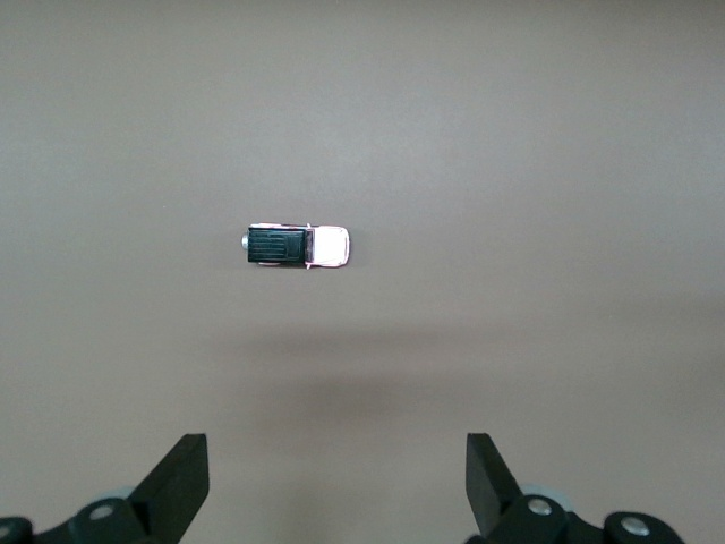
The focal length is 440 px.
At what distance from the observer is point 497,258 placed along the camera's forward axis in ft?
1.897

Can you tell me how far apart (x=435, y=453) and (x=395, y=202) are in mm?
350

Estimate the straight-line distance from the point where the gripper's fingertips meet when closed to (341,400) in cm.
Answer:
45.0

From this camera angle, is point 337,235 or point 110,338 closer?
point 337,235

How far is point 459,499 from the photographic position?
61.5 centimetres

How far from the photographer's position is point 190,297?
586 millimetres

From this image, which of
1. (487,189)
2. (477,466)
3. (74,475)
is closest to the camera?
(477,466)

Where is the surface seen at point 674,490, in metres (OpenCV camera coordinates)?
(0.436, 0.301, 0.616)

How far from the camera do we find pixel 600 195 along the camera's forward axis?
0.568m

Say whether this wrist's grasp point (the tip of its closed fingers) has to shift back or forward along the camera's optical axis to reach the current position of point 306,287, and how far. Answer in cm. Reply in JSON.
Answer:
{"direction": "forward", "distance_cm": 42.0}

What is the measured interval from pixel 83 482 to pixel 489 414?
0.579 meters

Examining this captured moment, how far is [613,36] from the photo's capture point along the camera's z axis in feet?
1.791

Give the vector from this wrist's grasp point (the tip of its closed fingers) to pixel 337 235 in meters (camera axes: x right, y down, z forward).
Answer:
(-0.026, -0.114, 0.386)

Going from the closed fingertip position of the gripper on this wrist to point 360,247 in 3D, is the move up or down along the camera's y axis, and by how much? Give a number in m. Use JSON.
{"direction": "up", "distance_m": 0.101}

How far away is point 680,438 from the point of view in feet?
1.992

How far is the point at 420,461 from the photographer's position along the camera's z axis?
2.001 feet

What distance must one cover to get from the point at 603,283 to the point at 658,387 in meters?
0.167

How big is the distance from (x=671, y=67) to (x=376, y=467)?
650mm

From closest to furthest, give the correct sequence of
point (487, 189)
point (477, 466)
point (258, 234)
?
point (477, 466)
point (258, 234)
point (487, 189)

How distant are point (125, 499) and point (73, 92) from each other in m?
0.615

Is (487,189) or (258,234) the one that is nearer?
(258,234)

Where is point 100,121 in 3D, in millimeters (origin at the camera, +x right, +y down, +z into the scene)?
(-341, -199, 559)

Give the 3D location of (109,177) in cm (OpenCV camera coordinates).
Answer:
(-33.4, -13.0, 56.7)

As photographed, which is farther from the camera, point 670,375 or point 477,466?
point 670,375

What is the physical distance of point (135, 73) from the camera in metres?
0.552

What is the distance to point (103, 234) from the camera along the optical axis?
57.5 centimetres

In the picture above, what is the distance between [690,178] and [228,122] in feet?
1.974
